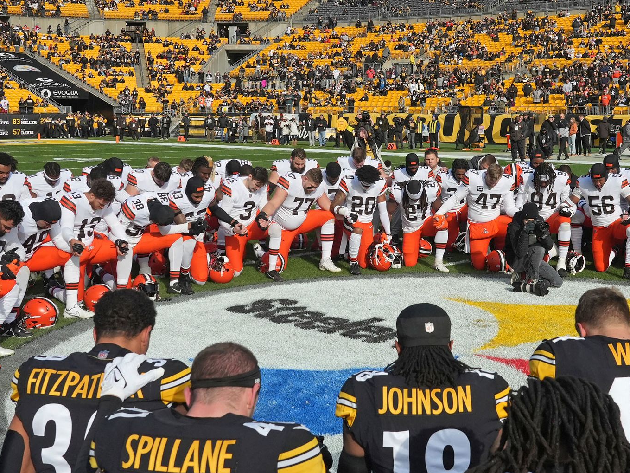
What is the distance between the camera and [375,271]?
12.0 metres

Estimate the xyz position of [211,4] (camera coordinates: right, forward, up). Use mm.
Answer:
(-7543, 64568, 17060)

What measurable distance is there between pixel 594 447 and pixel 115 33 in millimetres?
62274

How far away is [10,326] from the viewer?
9.17 meters

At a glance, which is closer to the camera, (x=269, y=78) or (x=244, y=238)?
(x=244, y=238)

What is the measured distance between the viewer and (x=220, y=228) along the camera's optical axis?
38.7 feet

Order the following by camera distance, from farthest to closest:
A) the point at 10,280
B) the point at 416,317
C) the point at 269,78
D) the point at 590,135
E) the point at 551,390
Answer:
the point at 269,78 > the point at 590,135 > the point at 10,280 > the point at 416,317 > the point at 551,390

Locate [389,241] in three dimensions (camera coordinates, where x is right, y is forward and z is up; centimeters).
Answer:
(108, 1242, -6)

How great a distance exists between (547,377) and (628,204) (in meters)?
8.75

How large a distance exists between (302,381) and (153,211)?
13.4 feet

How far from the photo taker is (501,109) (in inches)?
1476

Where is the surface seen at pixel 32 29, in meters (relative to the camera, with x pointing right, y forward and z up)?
(-18.03, 57.77, 13.38)

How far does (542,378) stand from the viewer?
10.2 ft

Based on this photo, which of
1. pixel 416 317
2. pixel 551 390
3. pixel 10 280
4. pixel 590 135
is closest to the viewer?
pixel 551 390

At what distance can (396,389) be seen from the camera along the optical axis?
11.8 ft

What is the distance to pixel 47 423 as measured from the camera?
3951 mm

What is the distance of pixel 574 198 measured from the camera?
11.6m

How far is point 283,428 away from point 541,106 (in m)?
36.8

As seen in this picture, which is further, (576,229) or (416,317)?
(576,229)

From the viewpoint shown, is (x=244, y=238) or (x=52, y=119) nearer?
(x=244, y=238)

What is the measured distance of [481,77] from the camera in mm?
43522

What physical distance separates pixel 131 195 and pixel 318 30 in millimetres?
50358

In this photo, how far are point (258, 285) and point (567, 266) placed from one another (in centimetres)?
414
